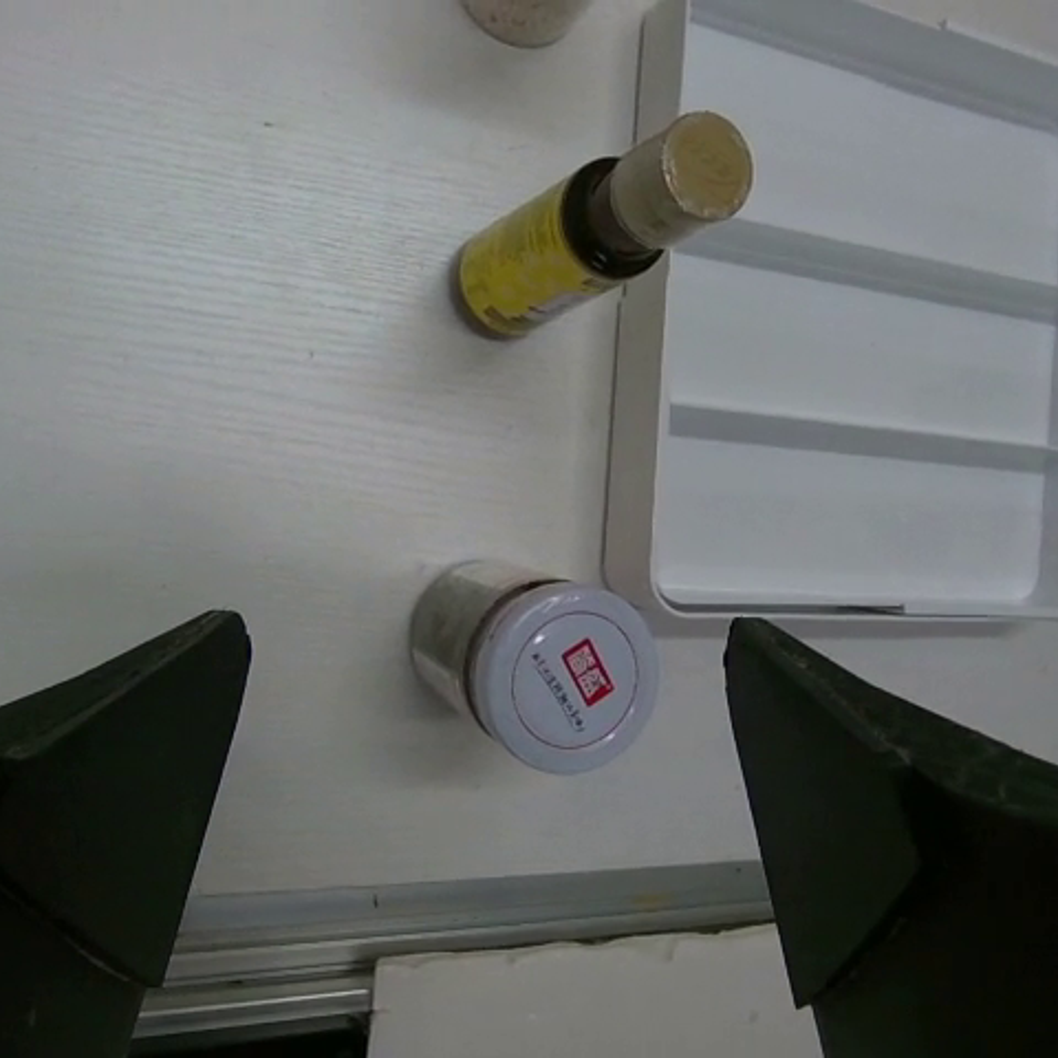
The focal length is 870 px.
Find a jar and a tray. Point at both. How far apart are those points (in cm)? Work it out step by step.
Jar: pixel (545, 660), depth ≈ 26.9 cm
Tray: pixel (869, 386), depth ≈ 42.5 cm
Difference in the image plane ≈ 20.0 cm
Depth difference = 42.5 − 26.9 = 15.6 cm
Total distance = √(difference in the image plane² + depth difference²) = √(20.0² + 15.6²) = 25.4 cm
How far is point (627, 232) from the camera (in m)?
0.239
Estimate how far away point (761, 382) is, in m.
0.401
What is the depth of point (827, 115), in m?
0.408
